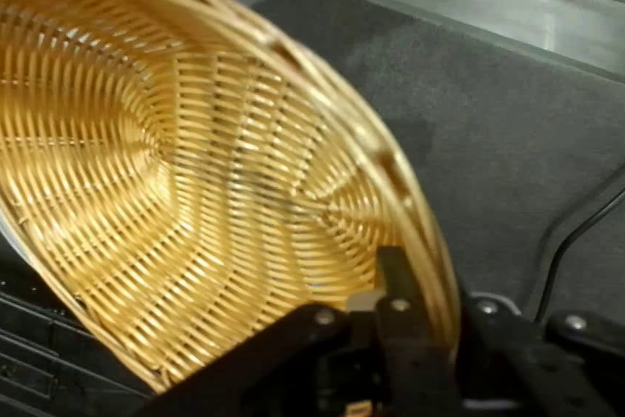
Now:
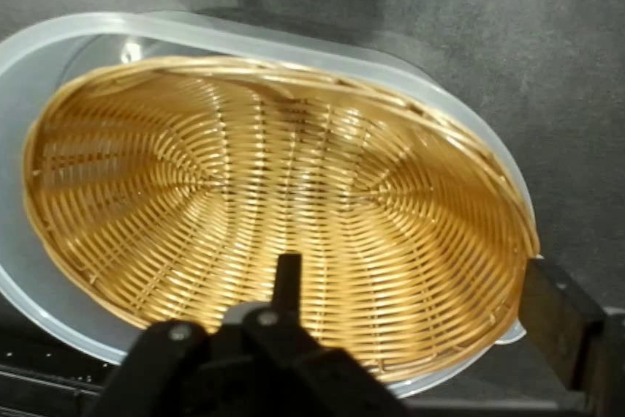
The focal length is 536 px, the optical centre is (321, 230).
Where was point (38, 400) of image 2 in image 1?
[22, 325]
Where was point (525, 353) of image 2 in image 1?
hidden
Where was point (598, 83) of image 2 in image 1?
[488, 131]
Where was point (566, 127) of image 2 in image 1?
[462, 163]
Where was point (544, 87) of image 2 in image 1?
[445, 128]
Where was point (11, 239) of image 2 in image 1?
hidden
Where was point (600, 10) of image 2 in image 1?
[490, 74]
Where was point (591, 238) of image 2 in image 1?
[480, 257]
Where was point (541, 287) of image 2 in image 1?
on the gripper
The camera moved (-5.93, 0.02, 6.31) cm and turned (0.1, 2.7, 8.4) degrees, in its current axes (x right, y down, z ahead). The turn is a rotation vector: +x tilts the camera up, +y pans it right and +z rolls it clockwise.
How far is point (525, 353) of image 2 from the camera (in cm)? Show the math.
Match in image 1: hidden, so can't triangulate
Depth: about 35.1 cm
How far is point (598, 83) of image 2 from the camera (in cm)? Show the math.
Match in image 1: (488, 131)
Lens distortion: small
Without the rotation = (488, 131) rotated by (-0.1, -2.7, -8.4) degrees = (445, 112)
Disparity in x = 445 - 598 = -153 px
Pixels from centre = 445 - 321 = 124 px
Depth = (focal length * move right - pixels from centre * move ahead) / disparity = (536 * (-5.93) - 124 * 6.31) / (-153) = (-3178.48 - 782.44) / (-153) = -3960.92 / (-153) = 25.9 cm
